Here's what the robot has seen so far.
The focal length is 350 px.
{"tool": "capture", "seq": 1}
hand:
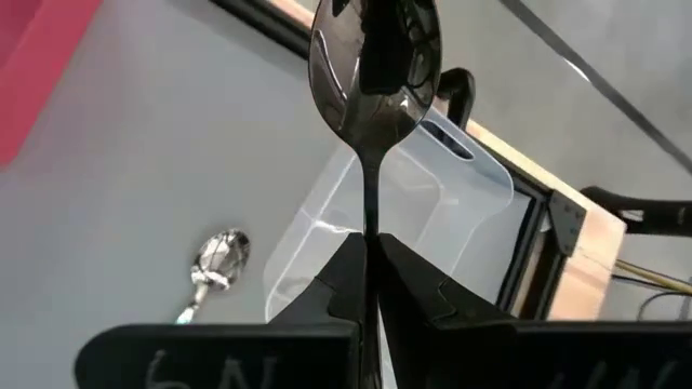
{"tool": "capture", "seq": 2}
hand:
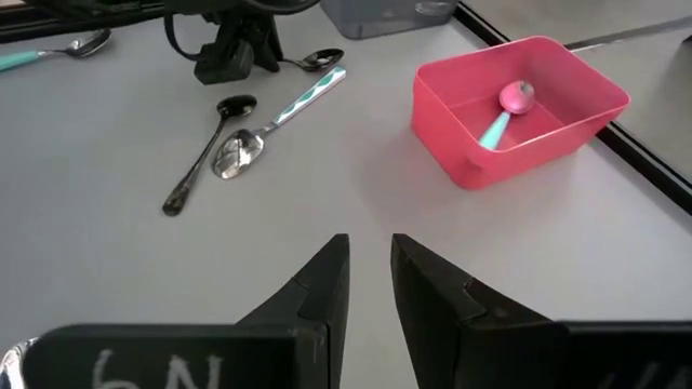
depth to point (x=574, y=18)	227.3 centimeters
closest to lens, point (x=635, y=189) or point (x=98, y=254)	Point (x=98, y=254)
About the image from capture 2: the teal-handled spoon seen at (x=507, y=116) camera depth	37.7 centimeters
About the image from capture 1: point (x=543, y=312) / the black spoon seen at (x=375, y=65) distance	41.7 centimeters
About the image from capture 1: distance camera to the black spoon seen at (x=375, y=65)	10.4 centimeters
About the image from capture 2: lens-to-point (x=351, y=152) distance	36.8 centimeters
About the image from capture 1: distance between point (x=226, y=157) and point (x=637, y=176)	227.4 centimeters
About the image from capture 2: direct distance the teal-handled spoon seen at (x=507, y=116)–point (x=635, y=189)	14.9 centimeters
